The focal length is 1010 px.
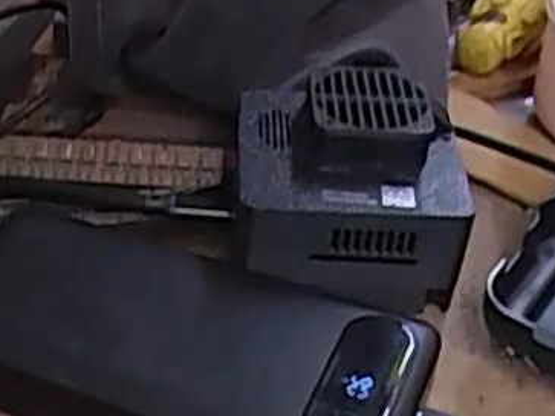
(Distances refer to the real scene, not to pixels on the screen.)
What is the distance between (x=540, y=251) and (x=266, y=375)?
118 millimetres

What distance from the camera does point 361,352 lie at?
299mm

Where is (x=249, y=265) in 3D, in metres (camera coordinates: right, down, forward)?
(-0.009, 0.018, 0.324)

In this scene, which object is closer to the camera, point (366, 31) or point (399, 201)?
point (399, 201)

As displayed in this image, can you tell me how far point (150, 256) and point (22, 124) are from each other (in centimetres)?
10.2

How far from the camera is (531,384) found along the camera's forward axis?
326mm

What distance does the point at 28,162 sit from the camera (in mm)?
383

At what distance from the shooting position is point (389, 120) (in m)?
0.338

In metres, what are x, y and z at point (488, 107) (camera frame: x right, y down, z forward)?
(0.089, -0.042, 0.444)

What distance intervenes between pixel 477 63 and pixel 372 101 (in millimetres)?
113

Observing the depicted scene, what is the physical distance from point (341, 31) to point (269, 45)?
2.8cm

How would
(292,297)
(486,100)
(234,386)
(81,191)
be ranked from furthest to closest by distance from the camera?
(486,100)
(81,191)
(292,297)
(234,386)

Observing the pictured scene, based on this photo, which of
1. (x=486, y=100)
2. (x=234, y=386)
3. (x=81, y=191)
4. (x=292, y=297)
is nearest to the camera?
(x=234, y=386)

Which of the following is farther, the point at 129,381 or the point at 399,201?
the point at 399,201

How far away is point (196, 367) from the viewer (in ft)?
0.948

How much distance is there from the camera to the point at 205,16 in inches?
14.77

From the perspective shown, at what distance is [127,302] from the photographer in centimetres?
30.7

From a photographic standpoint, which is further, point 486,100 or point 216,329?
point 486,100

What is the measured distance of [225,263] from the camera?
0.329 m

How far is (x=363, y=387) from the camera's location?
0.289 metres

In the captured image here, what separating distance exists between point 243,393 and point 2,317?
0.260 feet

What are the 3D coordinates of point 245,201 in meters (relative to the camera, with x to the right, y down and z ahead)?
(-0.010, -0.002, 0.314)

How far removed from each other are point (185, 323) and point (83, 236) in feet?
0.200
